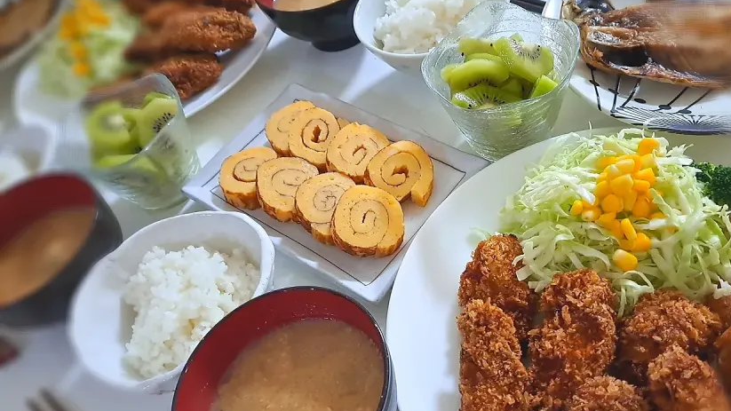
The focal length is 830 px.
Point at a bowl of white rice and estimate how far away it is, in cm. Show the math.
Position in the image: (166, 296)
Edge pixels: (83, 363), (258, 225)
Apparent size = sqrt((258 - 83)**2 + (363 - 225)**2) = 223 px
True size ~ 10.9 cm
Distance = focal length * true size / apparent size = 830 * 10.9 / 223 = 40.6 cm
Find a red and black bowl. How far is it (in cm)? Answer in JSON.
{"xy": [223, 358], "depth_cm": 41.2}
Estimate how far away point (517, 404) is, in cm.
40.4
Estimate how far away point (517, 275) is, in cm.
45.7
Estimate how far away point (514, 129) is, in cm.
51.7
